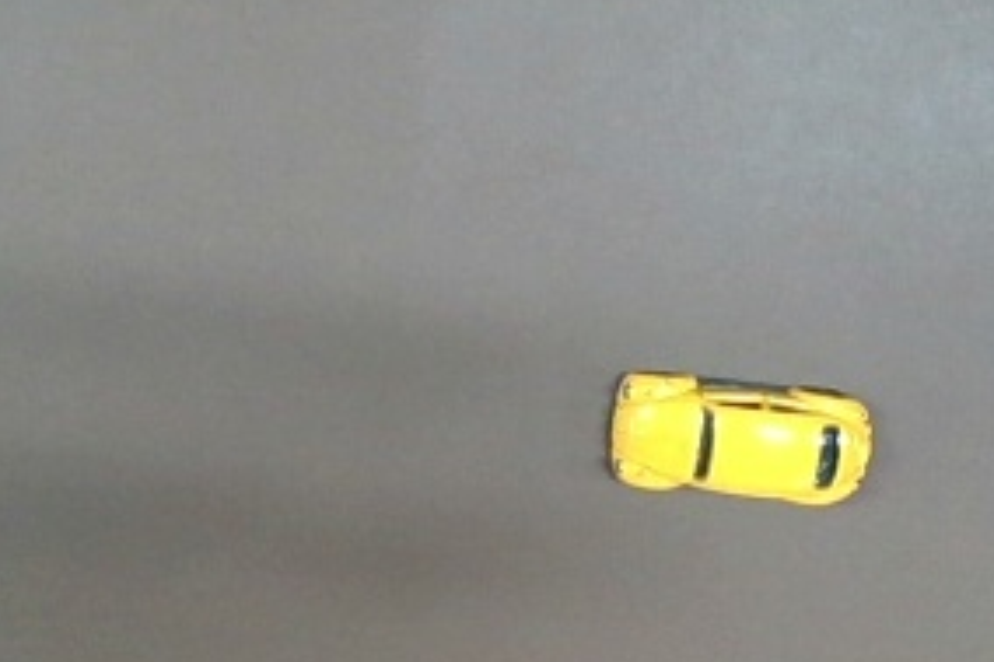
Input: Does the car @ column 740, row 443 measure less than 9 centimetres from side to side? (yes/no)
Output: yes
Input: how long is the car @ column 740, row 443
[cm] Reply in plain English.
Output: The longest side of the car @ column 740, row 443 is approximately 10.4 centimetres.
Input: Depth reading at the car @ column 740, row 443 (cm)? Reply in plain English.
Output: The z-distance from the camera to the car @ column 740, row 443 is 52.4 centimetres.
Input: Estimate the camera's range to the tabletop @ column 187, row 89. [cm] Reply in plain English.
Output: Relative to the camera, the tabletop @ column 187, row 89 sits at a depth of 55.4 centimetres.
